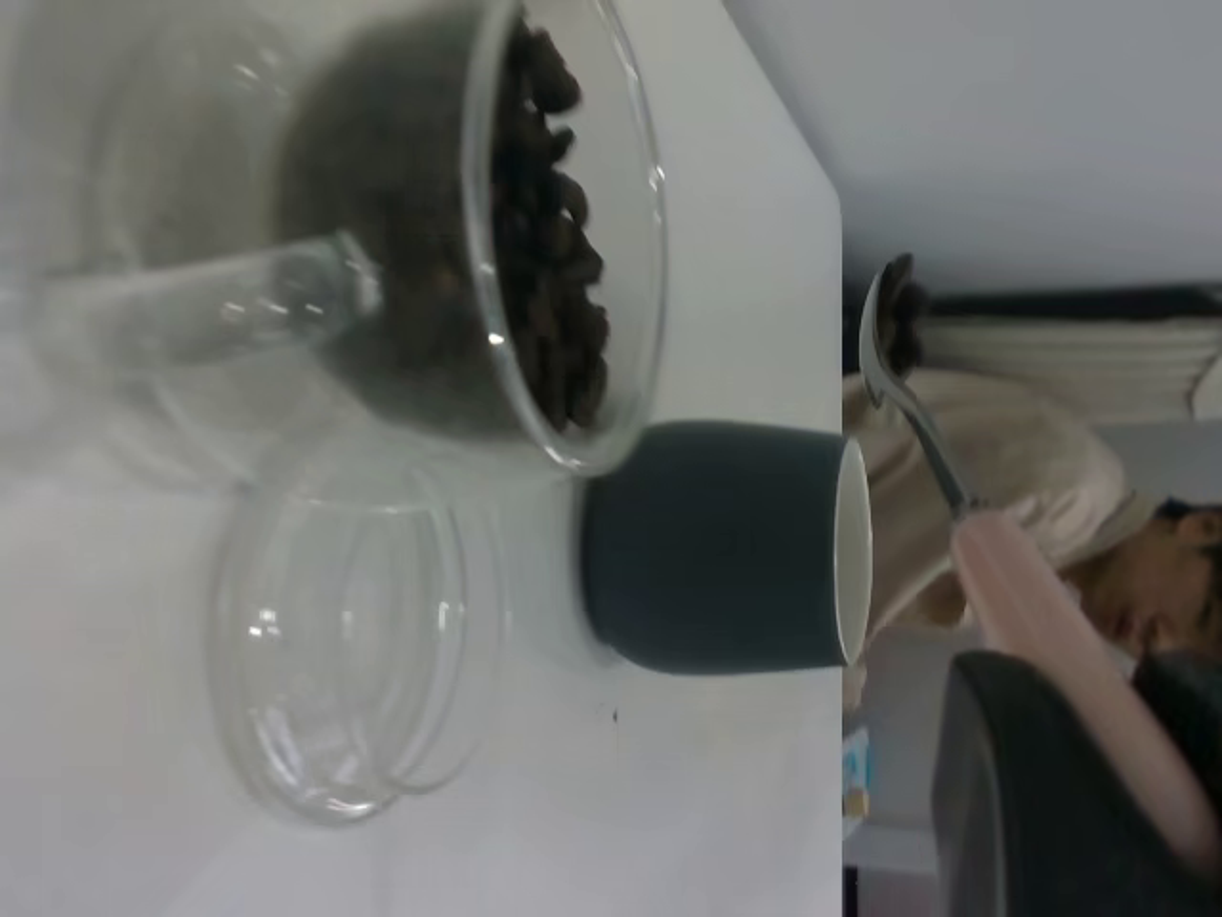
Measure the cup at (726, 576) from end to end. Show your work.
Actual size ≈ 8.6 cm
Endpoints: (726, 423), (726, 673)
Size in pixels = 673 − 423 = 250 px
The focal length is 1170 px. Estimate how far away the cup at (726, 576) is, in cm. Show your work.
Depth = focal length × actual size / size in pixels = 1170 × 8.6 / 250 = 40.2 cm
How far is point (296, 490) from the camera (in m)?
0.254
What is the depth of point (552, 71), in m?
0.215
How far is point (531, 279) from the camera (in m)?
0.216
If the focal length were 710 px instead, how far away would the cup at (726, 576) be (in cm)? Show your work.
Depth = focal length × actual size / size in pixels = 710 × 8.6 / 250 = 24.4 cm
